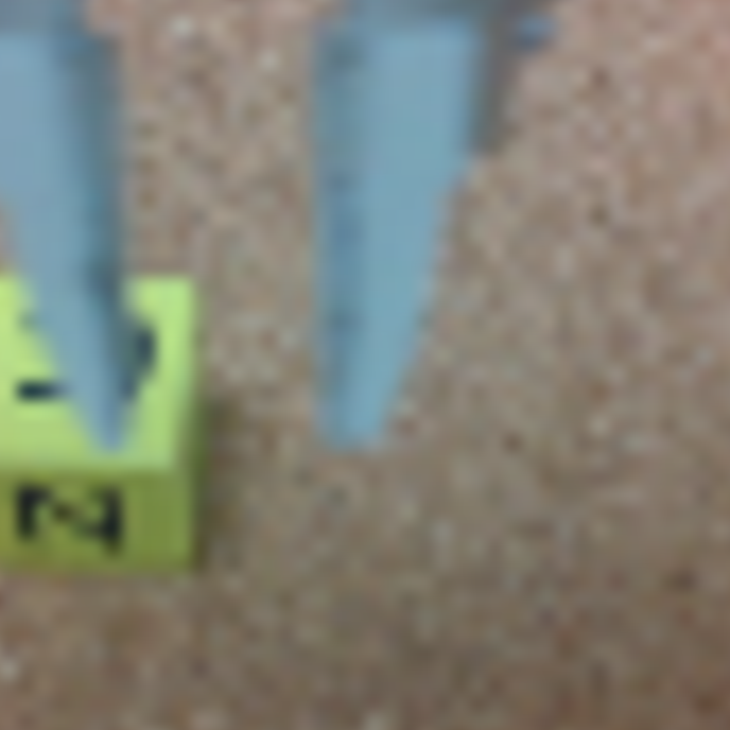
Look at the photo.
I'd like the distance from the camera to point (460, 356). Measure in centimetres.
Roughly 31.7 cm

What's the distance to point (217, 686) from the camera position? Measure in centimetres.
Roughly 28.3 cm

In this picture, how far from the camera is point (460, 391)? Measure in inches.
Roughly 12.3 in

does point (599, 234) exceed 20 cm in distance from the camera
Yes

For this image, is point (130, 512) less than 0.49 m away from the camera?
Yes

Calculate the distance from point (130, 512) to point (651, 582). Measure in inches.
Roughly 3.3 in

